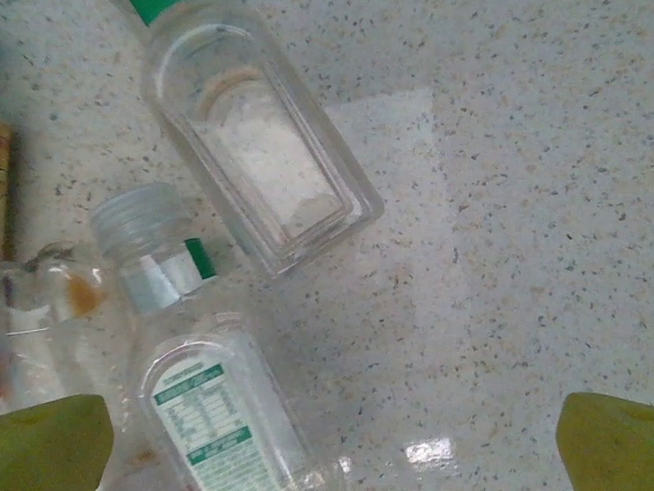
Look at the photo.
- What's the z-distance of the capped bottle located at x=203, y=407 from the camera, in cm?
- about 17.0 cm
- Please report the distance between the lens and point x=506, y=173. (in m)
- about 0.225 m
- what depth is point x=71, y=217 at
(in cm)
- about 22.6 cm
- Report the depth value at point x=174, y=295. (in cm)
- about 18.7 cm
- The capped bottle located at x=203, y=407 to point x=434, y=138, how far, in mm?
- about 161 mm
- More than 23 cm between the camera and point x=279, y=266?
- no
